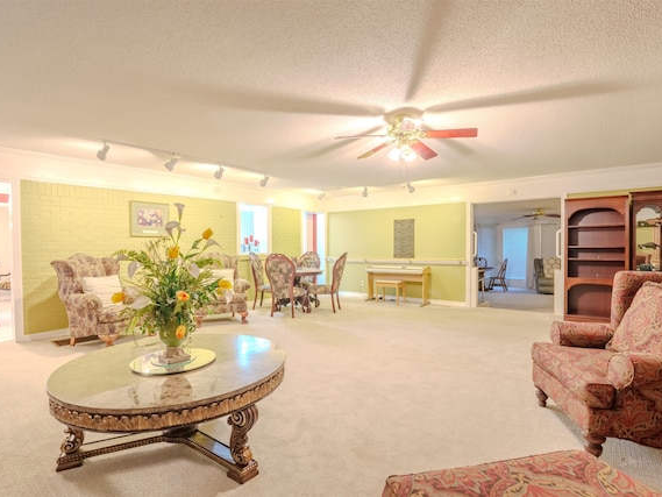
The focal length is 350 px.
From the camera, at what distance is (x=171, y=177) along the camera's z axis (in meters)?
5.95

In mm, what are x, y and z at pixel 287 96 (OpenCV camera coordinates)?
(-351, -1242, 2879)

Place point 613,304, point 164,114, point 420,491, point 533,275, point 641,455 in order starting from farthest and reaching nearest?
1. point 533,275
2. point 164,114
3. point 613,304
4. point 641,455
5. point 420,491

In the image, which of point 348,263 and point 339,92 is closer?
point 339,92

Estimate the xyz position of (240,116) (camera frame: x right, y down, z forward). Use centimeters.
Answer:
(-86, -125, 336)

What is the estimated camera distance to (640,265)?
5234mm

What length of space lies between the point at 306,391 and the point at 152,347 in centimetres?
121

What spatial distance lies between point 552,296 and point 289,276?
683 cm

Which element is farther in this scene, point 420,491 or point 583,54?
point 583,54

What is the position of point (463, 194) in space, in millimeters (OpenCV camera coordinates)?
(2633, -1063, 7033)

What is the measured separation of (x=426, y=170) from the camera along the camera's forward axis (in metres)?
5.71

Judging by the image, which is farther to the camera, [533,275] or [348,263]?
[533,275]

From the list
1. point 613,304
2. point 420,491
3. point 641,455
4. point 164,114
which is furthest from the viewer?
point 164,114

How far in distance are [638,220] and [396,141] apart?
14.3 feet

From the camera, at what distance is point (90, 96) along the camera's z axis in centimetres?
287

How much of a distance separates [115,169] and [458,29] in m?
5.14

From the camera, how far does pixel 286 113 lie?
326cm

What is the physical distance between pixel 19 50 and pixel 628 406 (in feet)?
13.4

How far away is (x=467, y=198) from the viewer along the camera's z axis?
7.00 m

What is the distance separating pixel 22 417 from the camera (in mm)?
2444

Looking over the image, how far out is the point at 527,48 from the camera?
86.7 inches

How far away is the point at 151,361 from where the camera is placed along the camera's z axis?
2.00 meters

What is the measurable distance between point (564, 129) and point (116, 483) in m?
4.72
